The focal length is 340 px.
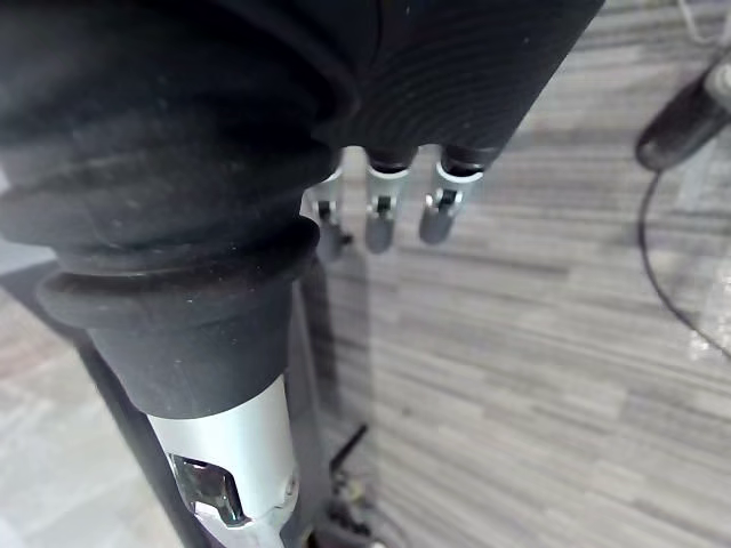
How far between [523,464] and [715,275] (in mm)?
560

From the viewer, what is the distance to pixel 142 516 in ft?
1.625

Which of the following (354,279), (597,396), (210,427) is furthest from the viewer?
(354,279)

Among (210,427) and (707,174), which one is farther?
(707,174)

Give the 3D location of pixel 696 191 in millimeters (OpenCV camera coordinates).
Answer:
(451, -124, 444)

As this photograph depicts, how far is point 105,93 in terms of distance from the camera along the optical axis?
3.7cm

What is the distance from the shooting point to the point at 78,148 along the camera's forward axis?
0.041 meters

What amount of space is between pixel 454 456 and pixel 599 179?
2.505ft

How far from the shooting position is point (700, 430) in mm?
543

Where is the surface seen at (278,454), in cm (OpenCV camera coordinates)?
(-2.0, 4.4, 8.9)

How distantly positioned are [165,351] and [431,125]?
0.071m

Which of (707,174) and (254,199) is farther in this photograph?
(707,174)

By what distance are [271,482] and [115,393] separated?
17.69 inches

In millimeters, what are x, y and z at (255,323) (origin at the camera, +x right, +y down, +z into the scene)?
(-19, 7, 65)

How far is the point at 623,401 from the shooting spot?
1.990 feet

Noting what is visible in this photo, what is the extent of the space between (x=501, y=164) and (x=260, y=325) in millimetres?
607

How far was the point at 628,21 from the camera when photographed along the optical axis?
0.416 metres

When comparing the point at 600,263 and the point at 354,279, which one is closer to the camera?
the point at 600,263

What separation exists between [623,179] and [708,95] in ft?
0.412

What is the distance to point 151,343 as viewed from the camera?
0.060 m

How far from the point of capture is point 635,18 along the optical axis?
41.1cm

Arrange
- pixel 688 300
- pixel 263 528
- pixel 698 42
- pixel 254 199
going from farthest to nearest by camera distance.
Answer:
pixel 688 300 → pixel 698 42 → pixel 263 528 → pixel 254 199

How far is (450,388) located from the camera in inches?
33.45
